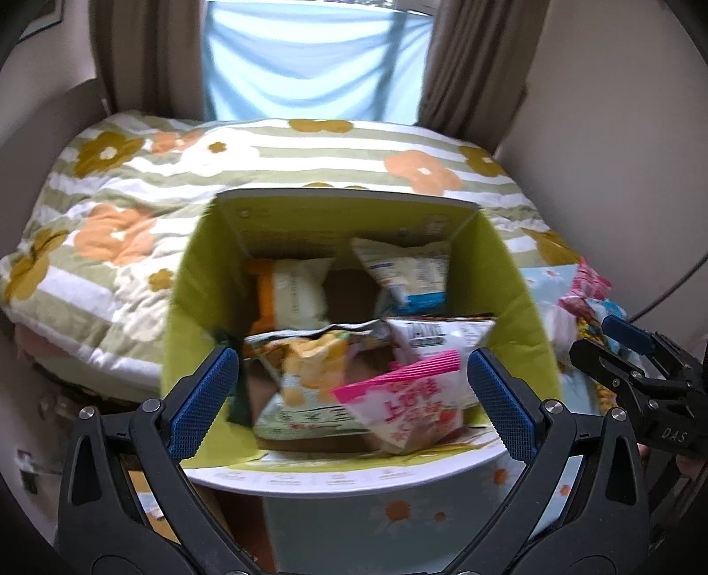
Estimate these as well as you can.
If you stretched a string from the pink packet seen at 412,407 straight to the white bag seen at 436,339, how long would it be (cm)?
approx. 6.6cm
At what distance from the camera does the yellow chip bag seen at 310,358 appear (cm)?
approx. 20.9cm
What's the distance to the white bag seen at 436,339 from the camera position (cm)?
approx. 23.5cm
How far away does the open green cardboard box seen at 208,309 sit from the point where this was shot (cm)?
approx. 23.3cm
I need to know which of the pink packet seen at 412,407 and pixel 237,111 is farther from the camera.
pixel 237,111
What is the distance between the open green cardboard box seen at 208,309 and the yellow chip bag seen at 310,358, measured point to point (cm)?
approx. 11.2cm
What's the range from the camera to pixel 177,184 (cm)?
approx. 72.0cm
